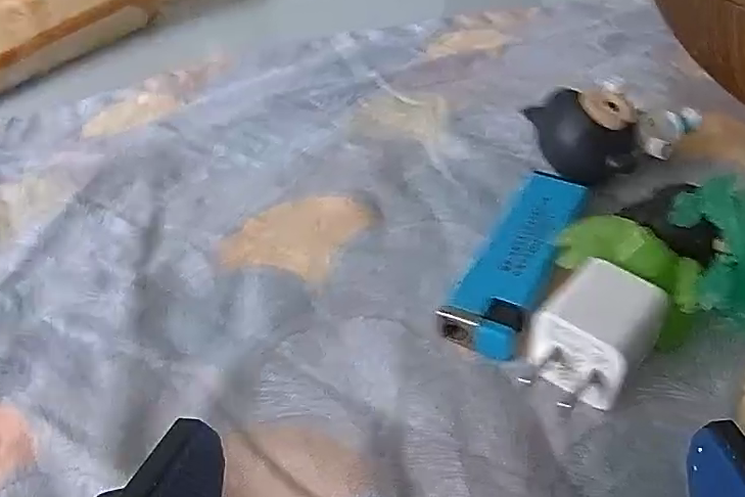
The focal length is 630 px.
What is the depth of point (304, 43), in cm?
35.2
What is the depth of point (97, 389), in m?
0.17
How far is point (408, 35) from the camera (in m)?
0.36
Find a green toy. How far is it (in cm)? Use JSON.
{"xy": [724, 251], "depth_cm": 17.5}
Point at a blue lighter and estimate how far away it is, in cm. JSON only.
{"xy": [514, 261], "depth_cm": 19.7}
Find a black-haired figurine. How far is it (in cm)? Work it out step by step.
Location: (586, 133)
Endpoints: (570, 87), (610, 177)
Apparent size = sqrt((610 - 570)^2 + (177 - 87)^2) = 98 px
Physical size: about 3.7 cm
Distance = focal length * physical size / apparent size = 630 * 3.7 / 98 = 23.8 cm
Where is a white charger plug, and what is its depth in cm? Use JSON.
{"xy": [596, 332], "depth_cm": 15.6}
